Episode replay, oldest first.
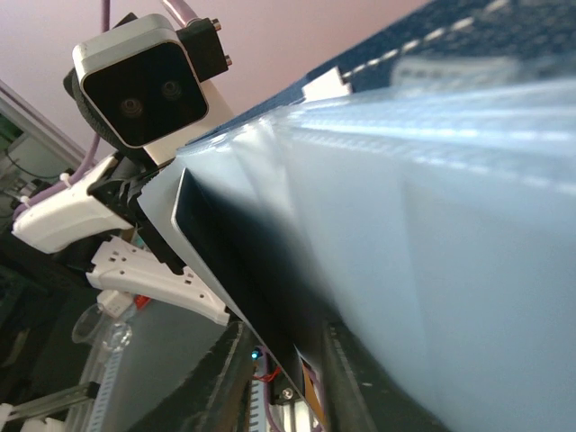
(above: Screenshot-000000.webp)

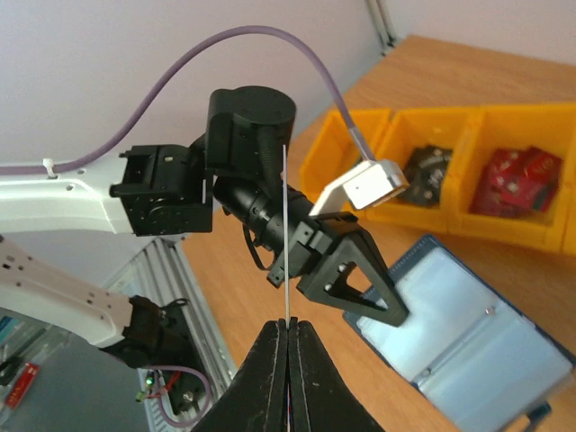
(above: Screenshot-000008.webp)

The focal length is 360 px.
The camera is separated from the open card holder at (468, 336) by 255 mm.
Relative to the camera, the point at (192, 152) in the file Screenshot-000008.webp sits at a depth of 338 mm.
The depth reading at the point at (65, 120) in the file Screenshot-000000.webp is 632 mm.
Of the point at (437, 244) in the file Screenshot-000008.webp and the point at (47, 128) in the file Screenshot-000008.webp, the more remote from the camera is the point at (47, 128) in the file Screenshot-000008.webp.
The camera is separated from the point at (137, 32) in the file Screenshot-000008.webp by 606 mm.
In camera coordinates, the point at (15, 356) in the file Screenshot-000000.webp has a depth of 2840 mm.
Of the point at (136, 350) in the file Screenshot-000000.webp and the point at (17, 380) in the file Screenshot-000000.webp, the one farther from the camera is the point at (17, 380) in the file Screenshot-000000.webp.
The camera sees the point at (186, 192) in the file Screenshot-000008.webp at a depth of 300 mm.
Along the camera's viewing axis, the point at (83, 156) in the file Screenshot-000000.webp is 668 mm out.
